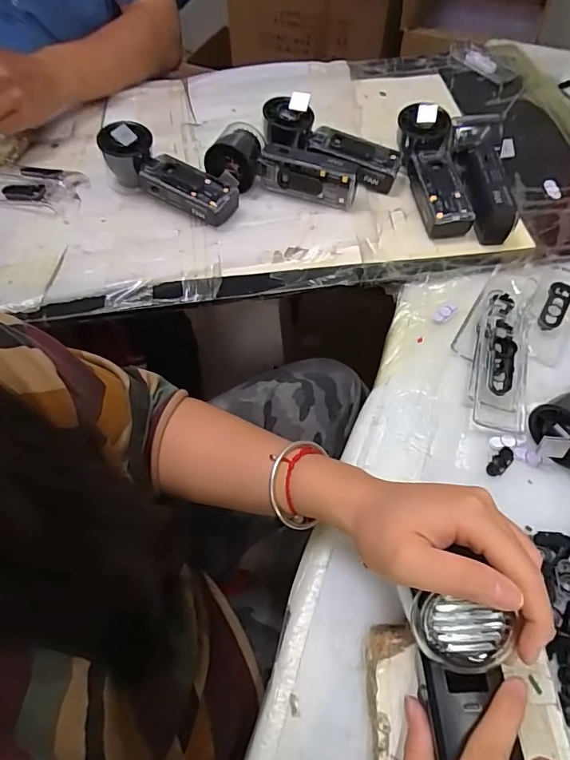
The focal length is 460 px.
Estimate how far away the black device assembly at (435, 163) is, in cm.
50.1
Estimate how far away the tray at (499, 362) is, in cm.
41.4
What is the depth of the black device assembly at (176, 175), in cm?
50.8
